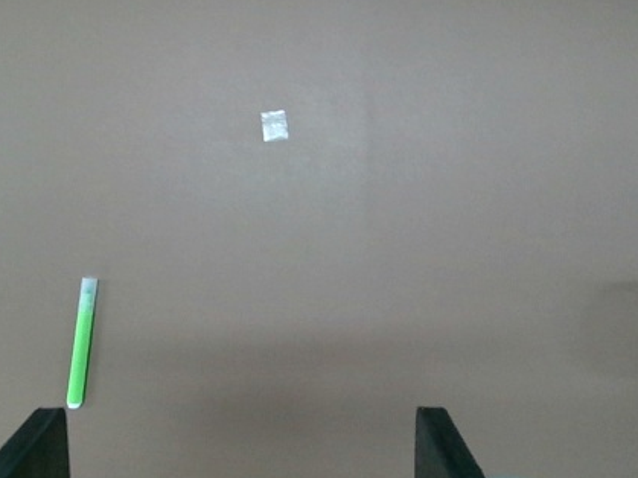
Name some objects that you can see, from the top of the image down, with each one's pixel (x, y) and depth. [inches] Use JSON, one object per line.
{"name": "small white tape piece", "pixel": [274, 124], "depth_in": 23.5}
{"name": "green marker pen", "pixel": [89, 285], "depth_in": 23.7}

